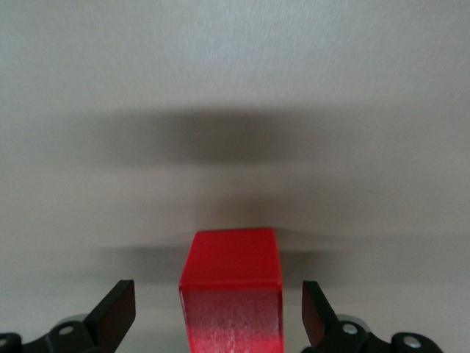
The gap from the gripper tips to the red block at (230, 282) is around 38 millimeters.
